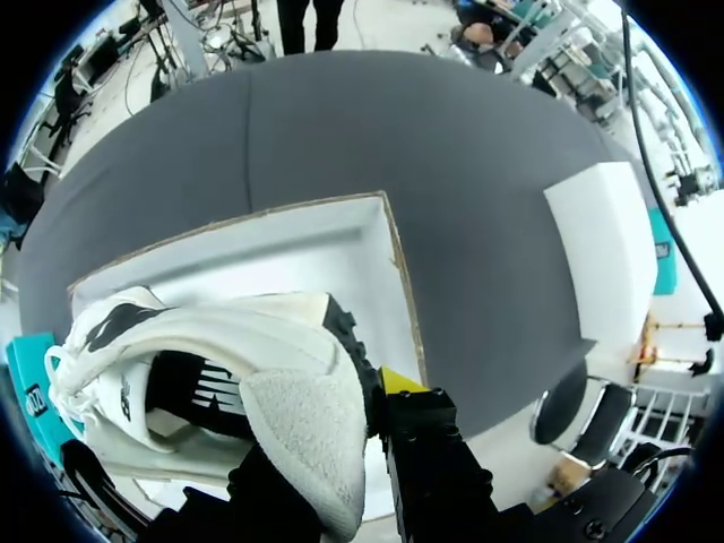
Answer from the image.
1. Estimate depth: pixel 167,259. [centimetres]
Pixel 167,259 sits about 16.2 centimetres away.
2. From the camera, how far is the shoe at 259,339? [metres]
Depth: 0.072 metres.
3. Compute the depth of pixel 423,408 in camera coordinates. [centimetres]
Close to 8.0 centimetres.
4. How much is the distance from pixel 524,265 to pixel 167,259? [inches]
Roughly 17.3 inches.
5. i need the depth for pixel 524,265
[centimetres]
It's about 30.0 centimetres away.
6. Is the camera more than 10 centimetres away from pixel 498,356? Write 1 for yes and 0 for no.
1
